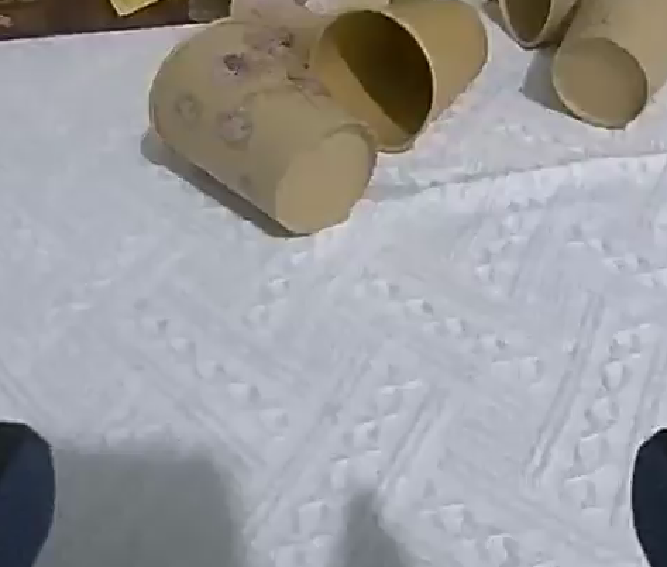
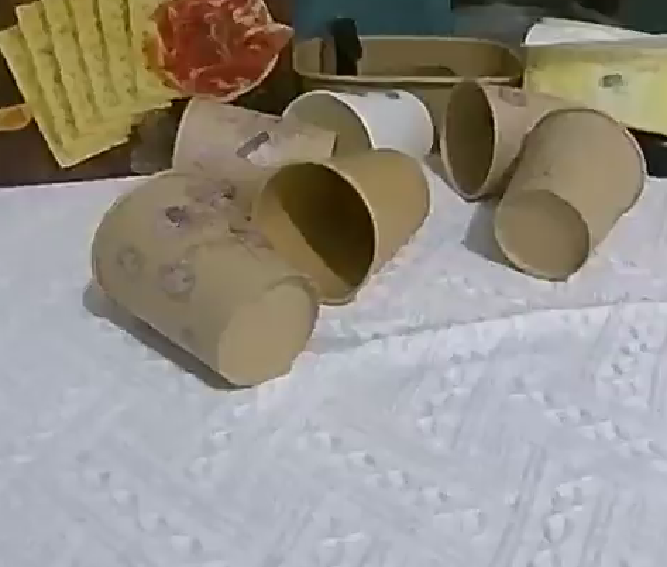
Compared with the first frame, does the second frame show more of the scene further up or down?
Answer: up
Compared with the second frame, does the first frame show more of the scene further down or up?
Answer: down
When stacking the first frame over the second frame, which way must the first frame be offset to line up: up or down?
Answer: down
